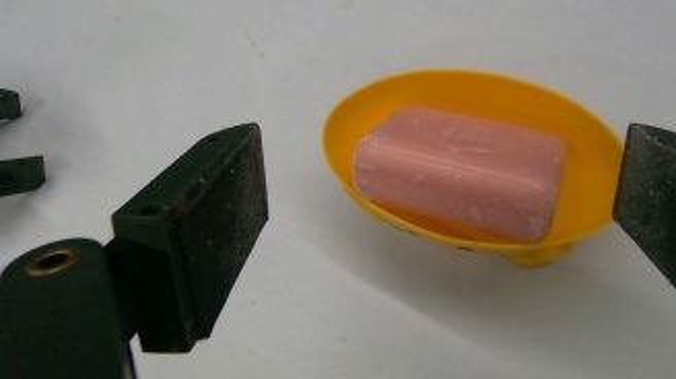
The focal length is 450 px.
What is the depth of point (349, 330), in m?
0.209
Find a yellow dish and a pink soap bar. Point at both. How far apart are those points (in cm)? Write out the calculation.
Yellow dish: pixel (472, 93), depth ≈ 20.4 cm
Pink soap bar: pixel (460, 167), depth ≈ 15.9 cm
Gap in the image plane ≈ 3.2 cm
Depth gap = 20.4 − 15.9 = 4.5 cm
Straight-line distance = √(gap in the image plane² + depth gap²) = √(3.2² + 4.5²) = 5.5 cm
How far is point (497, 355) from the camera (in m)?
0.191
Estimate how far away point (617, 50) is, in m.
0.257
